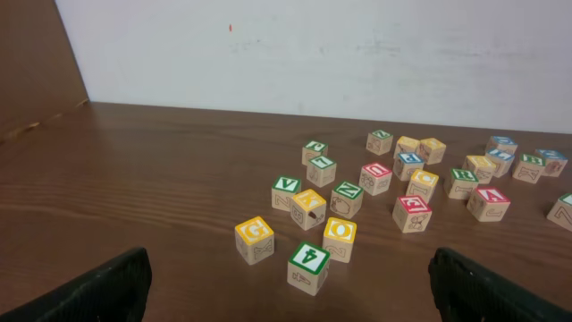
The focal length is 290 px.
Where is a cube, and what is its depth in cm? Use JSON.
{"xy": [412, 210], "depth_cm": 32.0}
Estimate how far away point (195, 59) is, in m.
0.59
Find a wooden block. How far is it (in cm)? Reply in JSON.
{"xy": [340, 229], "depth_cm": 29.4}
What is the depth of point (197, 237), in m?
0.32
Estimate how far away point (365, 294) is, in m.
0.27
